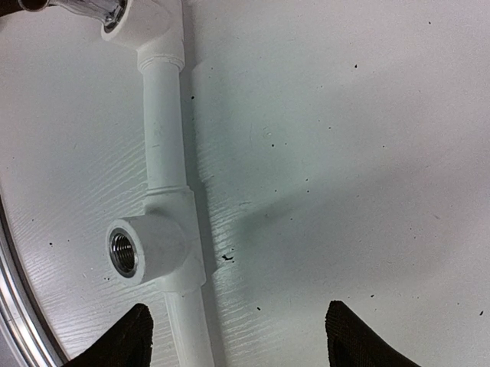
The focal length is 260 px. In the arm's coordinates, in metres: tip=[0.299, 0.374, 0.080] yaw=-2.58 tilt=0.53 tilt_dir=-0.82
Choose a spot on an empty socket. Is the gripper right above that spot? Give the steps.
Empty socket: pixel (123, 253)
Going straight down, the gripper lands at: (256, 265)
Gap right in the image: about -0.068 m
Gap up in the image: about 0.016 m
Image right, in the arm's axes = (cos(yaw), sin(yaw)) = (cos(-2.58), sin(-2.58)) = (-0.846, -0.533)
Image up, in the arm's axes = (-sin(yaw), cos(yaw)) = (0.533, -0.846)
Move = gap right * image right + gap up * image up = -0.068 * (-0.846, -0.533) + 0.016 * (0.533, -0.846) = (0.066, 0.023) m
New position = tip + move = (0.299, 0.374) + (0.066, 0.023) = (0.365, 0.397) m
Length of the move = sqrt(0.066^2 + 0.023^2) = 0.070 m
Lined up (within 0.02 m)? 0.070 >= 0.02, so no
